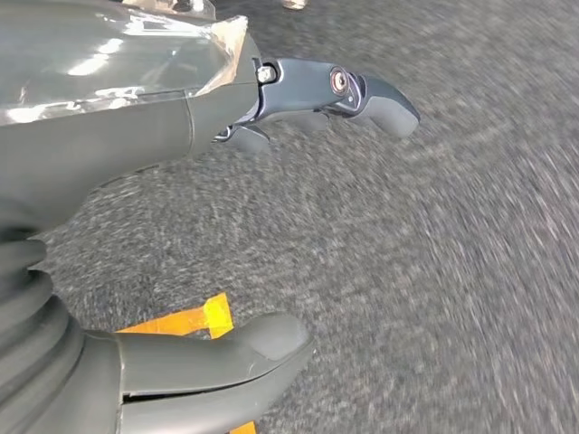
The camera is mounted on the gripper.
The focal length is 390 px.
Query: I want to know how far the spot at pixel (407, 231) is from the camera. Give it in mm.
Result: Roughly 642 mm from the viewpoint.
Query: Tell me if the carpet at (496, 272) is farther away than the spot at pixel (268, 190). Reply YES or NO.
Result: NO
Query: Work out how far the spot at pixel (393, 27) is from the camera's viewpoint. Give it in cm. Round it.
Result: The camera is 74 cm from the spot at pixel (393, 27).
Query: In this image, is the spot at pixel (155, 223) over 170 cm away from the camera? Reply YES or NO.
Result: NO
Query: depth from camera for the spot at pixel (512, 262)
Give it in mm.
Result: 600 mm from the camera.
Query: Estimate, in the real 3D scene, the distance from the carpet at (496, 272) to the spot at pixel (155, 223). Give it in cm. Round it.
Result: 59 cm or so.
